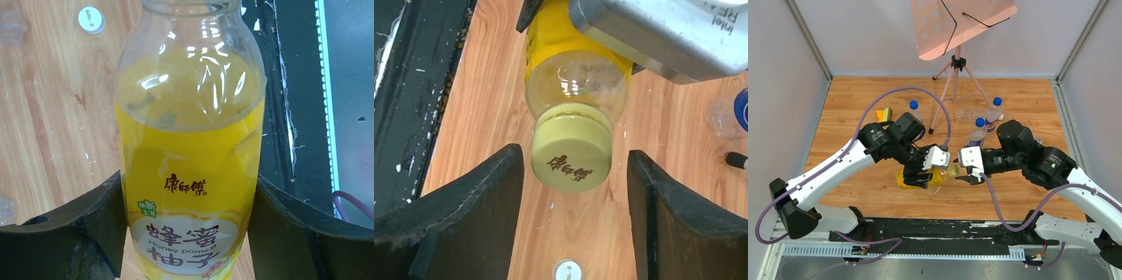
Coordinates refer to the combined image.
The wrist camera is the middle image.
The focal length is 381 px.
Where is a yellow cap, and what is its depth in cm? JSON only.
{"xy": [571, 151], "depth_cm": 13.8}
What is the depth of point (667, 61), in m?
0.093
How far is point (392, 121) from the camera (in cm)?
38.7
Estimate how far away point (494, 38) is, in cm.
44.2
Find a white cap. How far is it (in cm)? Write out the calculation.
Position in the image: (568, 274)
Endpoints: (553, 274), (582, 274)
Size in pixels = 582 - 553 = 29 px
Real size ≈ 3.1 cm
Depth = focal length · real size / size in pixels = 381 · 3.1 / 29 = 40.7 cm
